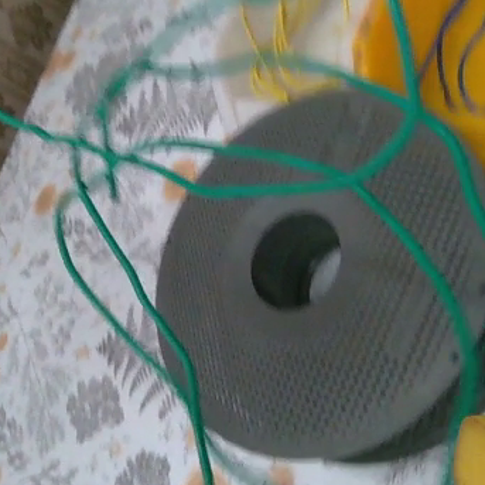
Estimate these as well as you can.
- Along the gripper's forward direction, how far do the fingertips have left to the spool located at (357, 351)?
A) 49 mm
B) 134 mm
C) 222 mm
D) 81 mm
- B
- Please report the left/right offset of the spool located at (357, 351) from the gripper.
A) 74 mm to the right
B) 74 mm to the left
- A
